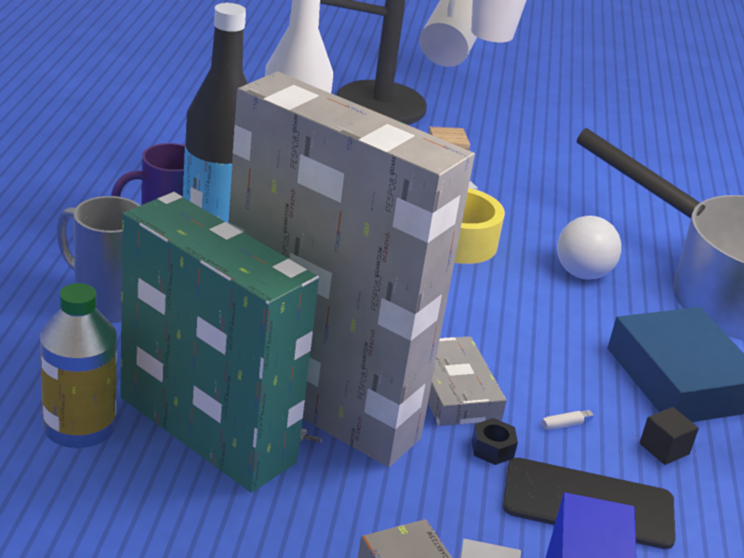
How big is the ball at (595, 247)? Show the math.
Physical size ≈ 7.1 cm
Endpoints: (557, 247), (620, 247)
Size in pixels = 620 − 557 = 63 px
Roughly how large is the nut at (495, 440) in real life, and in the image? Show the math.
Physical size ≈ 4.1 cm
Endpoints: (473, 435), (516, 446)
Size in pixels = √((516 − 473)² + (446 − 435)²) = 44 px
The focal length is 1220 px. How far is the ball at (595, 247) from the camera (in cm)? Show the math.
Depth = focal length × physical size / size in pixels = 1220 × 7.1 / 63 = 137.5 cm
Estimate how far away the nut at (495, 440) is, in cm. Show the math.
Depth = focal length × physical size / size in pixels = 1220 × 4.1 / 44 = 113.7 cm
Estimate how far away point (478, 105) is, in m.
1.790
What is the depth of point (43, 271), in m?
1.302
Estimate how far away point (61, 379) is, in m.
1.040
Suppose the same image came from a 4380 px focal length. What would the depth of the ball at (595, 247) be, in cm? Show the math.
Depth = focal length × physical size / size in pixels = 4380 × 7.1 / 63 = 493.6 cm
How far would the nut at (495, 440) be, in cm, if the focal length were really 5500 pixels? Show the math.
Depth = focal length × physical size / size in pixels = 5500 × 4.1 / 44 = 512.5 cm
